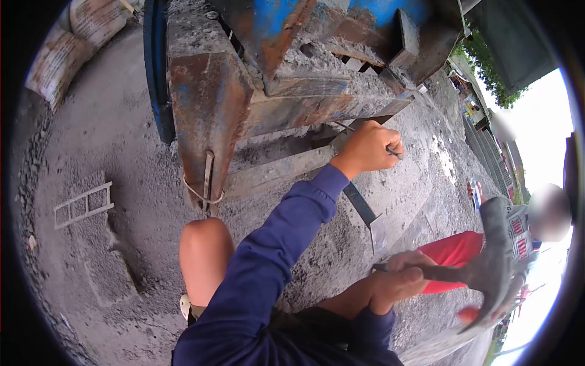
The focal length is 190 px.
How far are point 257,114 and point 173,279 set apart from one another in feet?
1.989

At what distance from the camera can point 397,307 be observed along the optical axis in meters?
0.790

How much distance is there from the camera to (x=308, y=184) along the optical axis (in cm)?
30.7

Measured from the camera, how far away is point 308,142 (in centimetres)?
74.7

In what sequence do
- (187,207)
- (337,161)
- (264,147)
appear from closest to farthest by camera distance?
(337,161), (187,207), (264,147)

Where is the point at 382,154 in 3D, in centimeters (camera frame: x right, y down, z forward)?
(13.7, -3.8, 26.6)

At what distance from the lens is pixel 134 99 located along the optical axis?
22.88 inches

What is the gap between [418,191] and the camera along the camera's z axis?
127.0 centimetres

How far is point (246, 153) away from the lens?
29.31 inches

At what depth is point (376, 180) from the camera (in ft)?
3.417

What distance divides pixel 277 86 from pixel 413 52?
361 millimetres

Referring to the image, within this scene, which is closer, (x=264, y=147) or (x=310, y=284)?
(x=310, y=284)

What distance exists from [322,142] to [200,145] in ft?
1.821

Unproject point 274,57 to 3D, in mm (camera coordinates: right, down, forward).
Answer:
(-15, -90, 116)

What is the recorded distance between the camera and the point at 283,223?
0.286 m

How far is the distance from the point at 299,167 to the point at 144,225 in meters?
0.575

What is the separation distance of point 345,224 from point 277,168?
0.485 metres

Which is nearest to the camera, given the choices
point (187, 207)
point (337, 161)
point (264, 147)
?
point (337, 161)

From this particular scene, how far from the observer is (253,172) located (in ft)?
1.522

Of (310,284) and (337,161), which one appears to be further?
(310,284)

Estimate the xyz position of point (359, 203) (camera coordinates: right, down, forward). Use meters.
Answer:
(0.277, 0.102, 0.756)

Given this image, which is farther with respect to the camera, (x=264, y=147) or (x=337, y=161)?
(x=264, y=147)

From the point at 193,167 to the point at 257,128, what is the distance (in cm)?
19.4
